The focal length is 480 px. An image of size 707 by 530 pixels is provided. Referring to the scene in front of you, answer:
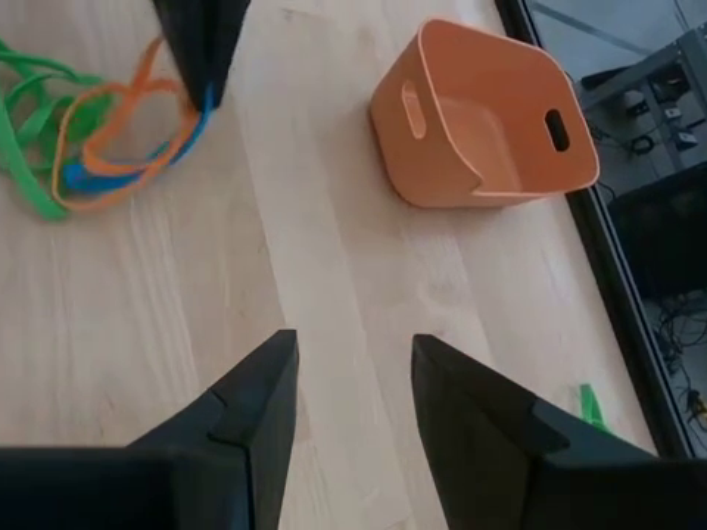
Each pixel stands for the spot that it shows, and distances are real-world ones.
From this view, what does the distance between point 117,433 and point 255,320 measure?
7.5 cm

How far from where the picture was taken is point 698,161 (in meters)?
2.338

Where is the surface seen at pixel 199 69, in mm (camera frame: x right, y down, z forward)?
(-60, -76, 181)

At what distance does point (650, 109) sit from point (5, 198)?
2.856 meters

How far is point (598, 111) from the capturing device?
8.317ft

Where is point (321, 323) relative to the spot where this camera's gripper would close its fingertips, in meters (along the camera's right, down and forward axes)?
(-0.017, 0.010, 0.132)

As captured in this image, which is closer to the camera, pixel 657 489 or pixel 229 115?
pixel 657 489

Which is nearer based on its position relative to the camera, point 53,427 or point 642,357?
point 53,427

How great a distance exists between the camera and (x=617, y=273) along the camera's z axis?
1.319 feet

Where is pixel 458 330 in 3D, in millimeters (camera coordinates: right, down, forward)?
(64, 40, 299)

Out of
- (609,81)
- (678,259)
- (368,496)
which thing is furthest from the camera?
(609,81)

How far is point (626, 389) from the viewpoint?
0.391 meters

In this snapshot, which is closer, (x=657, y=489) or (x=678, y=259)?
(x=657, y=489)

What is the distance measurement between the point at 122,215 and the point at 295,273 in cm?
8.6

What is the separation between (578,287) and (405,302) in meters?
0.187

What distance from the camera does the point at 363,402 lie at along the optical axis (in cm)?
24.2

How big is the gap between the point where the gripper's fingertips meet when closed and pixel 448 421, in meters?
0.031

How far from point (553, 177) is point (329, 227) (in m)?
0.187

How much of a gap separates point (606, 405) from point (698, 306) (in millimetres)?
2434

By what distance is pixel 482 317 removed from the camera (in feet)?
1.036

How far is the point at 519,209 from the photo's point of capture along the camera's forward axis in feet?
1.244

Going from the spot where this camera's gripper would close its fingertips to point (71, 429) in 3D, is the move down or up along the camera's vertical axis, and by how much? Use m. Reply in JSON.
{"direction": "down", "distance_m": 0.041}

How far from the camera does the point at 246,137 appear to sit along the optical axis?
24.7 cm

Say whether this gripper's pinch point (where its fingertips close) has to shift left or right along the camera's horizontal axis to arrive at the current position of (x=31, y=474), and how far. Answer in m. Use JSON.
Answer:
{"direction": "left", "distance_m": 0.024}

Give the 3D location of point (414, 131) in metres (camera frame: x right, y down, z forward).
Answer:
(0.033, -0.074, 0.267)

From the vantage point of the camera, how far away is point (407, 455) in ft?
0.815

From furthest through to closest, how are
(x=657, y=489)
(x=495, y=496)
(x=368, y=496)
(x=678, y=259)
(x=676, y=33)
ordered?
(x=676, y=33), (x=678, y=259), (x=368, y=496), (x=495, y=496), (x=657, y=489)
